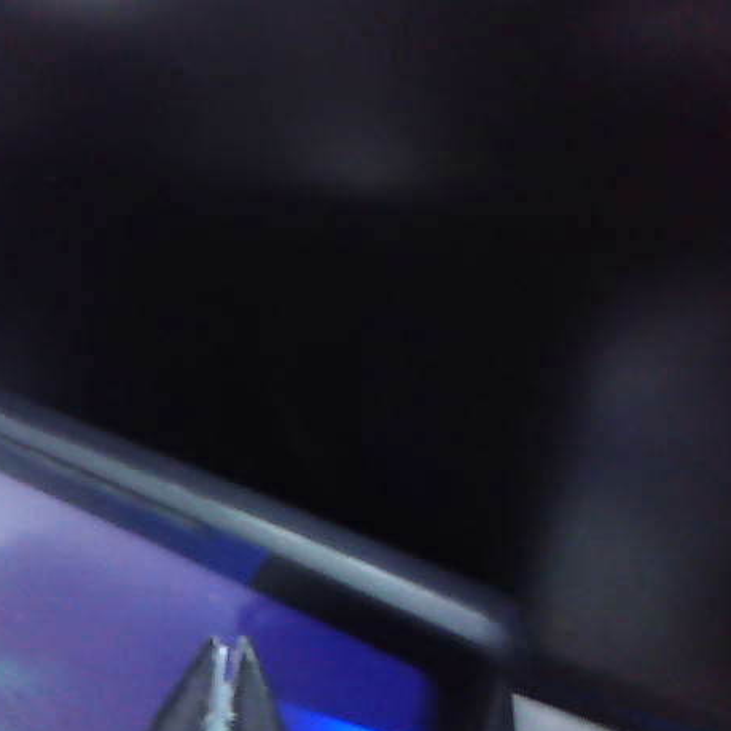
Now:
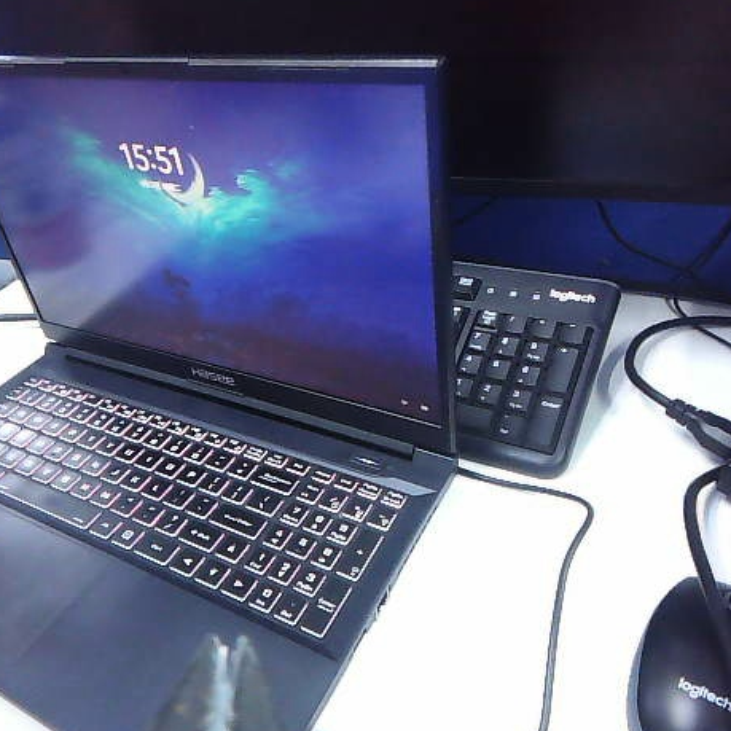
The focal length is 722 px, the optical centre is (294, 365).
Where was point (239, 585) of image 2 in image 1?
out of view
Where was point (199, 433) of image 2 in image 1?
out of view
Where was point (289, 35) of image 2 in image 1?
[114, 284]
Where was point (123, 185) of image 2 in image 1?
out of view
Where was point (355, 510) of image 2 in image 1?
out of view
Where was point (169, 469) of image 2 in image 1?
out of view
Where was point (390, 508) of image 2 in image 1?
out of view
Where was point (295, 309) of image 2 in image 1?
out of view
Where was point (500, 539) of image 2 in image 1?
out of view
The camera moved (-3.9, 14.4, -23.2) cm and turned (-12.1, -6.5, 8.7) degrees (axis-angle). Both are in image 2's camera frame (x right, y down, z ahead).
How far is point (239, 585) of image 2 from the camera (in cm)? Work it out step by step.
Same point in image 1: out of view, so can't triangulate
Depth by eye ≈ 39.1 cm
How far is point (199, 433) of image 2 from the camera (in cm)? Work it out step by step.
Same point in image 1: out of view, so can't triangulate
Depth by eye ≈ 50.1 cm
